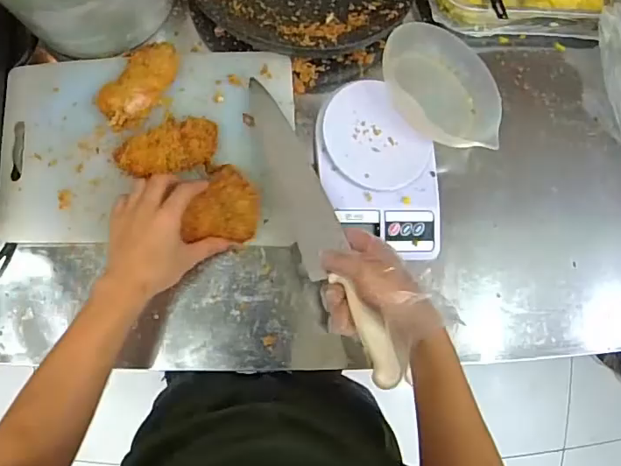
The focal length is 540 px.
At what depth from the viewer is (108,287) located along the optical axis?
47.1 centimetres

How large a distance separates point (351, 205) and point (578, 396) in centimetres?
135.1

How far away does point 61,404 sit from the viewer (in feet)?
1.311

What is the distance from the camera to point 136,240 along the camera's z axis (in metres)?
0.476

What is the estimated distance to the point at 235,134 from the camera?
1.975ft

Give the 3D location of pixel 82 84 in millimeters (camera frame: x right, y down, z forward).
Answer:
(-264, -185, 592)

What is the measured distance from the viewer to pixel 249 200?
1.848 feet

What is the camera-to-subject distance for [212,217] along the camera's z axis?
1.866 ft

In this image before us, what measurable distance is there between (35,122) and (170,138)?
17.5cm

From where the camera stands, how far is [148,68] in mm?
581

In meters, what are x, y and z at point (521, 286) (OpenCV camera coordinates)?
(0.266, 0.058, 0.628)

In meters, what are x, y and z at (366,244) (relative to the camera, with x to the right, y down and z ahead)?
(0.057, 0.010, 0.543)

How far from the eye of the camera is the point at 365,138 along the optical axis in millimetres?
596

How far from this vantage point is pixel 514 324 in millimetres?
619
